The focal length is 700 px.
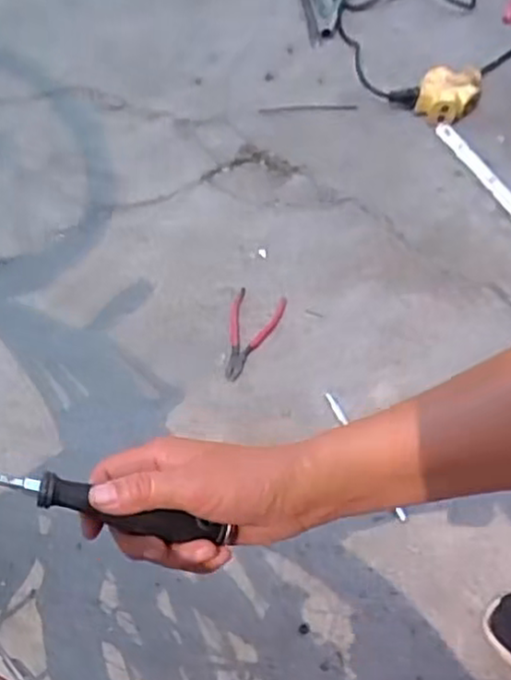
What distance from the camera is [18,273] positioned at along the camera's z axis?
1.015m

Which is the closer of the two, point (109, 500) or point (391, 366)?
point (109, 500)

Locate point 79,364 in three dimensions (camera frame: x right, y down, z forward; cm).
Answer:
(-23.4, 3.4, 92.4)

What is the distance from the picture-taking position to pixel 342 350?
982mm

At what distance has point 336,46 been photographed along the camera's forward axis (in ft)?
4.294

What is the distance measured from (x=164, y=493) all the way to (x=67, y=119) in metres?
1.011

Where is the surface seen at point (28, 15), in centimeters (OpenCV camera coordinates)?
(-40.3, -54.8, 131.1)

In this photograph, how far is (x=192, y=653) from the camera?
725 millimetres

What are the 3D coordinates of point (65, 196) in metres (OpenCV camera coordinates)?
(-0.292, -0.211, 1.104)

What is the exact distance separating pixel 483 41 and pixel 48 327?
2.838 feet

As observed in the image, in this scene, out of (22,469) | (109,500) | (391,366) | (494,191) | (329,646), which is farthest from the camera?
(494,191)

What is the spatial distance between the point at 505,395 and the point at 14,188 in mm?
899

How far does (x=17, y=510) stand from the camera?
79.2 centimetres

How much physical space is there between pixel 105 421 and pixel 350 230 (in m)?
0.464

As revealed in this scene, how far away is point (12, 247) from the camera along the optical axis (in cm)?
104.2

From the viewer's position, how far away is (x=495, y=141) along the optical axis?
1.214 meters

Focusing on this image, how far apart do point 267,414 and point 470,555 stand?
292 millimetres

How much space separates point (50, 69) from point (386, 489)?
1.086 meters

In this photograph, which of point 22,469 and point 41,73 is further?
point 41,73

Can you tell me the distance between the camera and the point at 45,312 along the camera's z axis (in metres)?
0.984

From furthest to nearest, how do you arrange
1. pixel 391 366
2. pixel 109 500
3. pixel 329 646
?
pixel 391 366, pixel 329 646, pixel 109 500

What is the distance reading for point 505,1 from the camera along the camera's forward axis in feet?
4.559

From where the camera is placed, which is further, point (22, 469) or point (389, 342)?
point (389, 342)
